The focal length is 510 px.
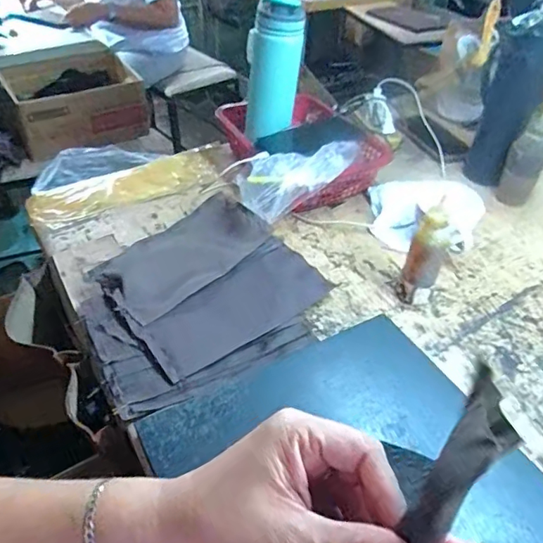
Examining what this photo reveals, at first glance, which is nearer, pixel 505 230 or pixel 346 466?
pixel 346 466

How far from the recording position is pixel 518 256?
0.722 meters

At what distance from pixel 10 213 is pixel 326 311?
5.871ft

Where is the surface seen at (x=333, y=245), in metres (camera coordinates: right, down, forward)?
(0.088, -0.038, 0.723)

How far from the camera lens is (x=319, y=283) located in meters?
0.643

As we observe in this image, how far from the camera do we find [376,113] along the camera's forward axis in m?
0.974

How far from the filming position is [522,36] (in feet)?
2.355

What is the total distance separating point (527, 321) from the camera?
0.628 meters

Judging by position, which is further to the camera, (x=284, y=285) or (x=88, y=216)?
(x=88, y=216)

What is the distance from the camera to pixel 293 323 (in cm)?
59.4

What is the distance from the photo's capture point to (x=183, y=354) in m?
0.550

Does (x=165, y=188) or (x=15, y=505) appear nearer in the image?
(x=15, y=505)

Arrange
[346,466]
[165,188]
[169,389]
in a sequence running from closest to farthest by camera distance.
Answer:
[346,466] → [169,389] → [165,188]

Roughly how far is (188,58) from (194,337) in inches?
72.19

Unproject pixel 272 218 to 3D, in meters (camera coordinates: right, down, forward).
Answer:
(0.001, -0.074, 0.712)

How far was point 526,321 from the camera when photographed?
62.9cm

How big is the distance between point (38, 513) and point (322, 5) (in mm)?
2201

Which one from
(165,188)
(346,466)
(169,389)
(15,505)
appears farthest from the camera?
(165,188)

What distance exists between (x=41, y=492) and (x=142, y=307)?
1.060 feet

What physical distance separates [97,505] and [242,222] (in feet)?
1.597

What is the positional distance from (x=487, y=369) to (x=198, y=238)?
0.390m

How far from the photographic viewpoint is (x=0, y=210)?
6.518ft

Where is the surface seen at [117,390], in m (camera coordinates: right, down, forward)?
(-0.155, 0.121, 0.514)
